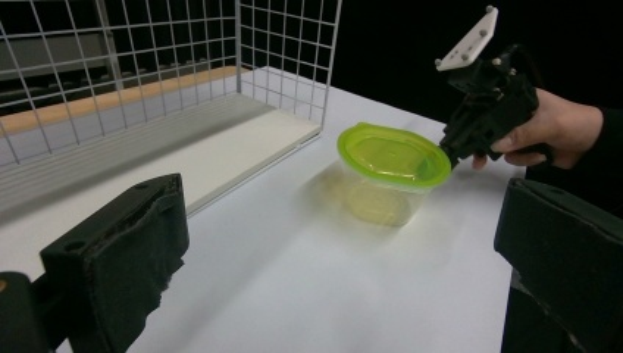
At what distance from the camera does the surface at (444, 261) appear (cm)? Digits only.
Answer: 27.4
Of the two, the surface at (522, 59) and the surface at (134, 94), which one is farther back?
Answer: surface at (134, 94)
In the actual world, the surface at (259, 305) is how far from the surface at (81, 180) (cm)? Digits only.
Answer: 19.9
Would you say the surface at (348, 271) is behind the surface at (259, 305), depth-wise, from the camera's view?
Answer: yes
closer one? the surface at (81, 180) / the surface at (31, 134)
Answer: surface at (81, 180)
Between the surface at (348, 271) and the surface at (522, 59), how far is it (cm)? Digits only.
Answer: 26.4
